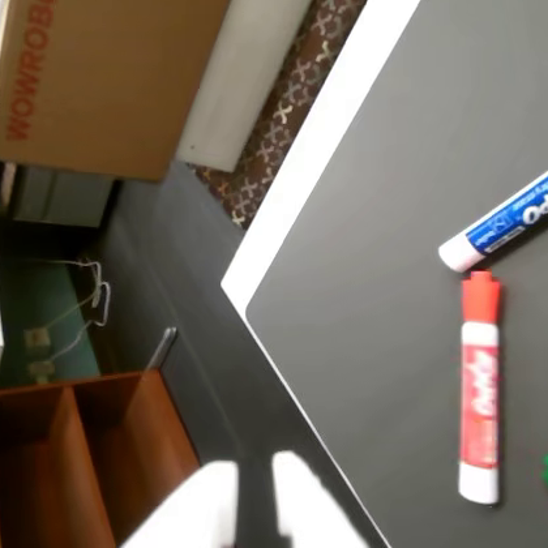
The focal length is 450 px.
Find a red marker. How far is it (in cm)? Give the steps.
Location: (480, 290)
Opposite edges: (478, 502), (480, 271)
Apparent span = sqrt((480 - 478)^2 + (502 - 271)^2) = 231 px
Physical span: about 12.7 cm
Distance from the camera = focal length * physical span / apparent span = 450 * 12.7 / 231 = 24.7 cm
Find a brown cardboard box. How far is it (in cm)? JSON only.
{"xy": [101, 22], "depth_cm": 52.1}
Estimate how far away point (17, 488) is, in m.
1.920
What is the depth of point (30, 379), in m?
2.416
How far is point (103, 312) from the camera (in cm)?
290.3
